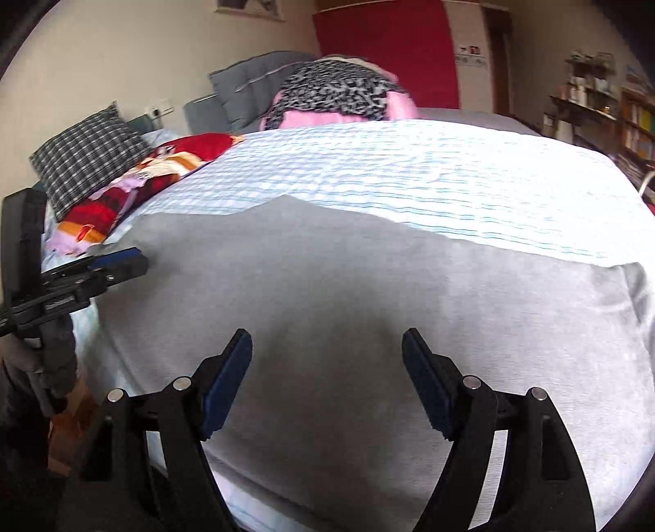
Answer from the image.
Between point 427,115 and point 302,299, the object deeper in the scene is point 427,115.
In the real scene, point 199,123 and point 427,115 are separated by 171.6cm, point to point.
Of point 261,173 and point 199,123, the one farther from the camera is point 199,123.
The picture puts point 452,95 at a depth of 238.2cm.
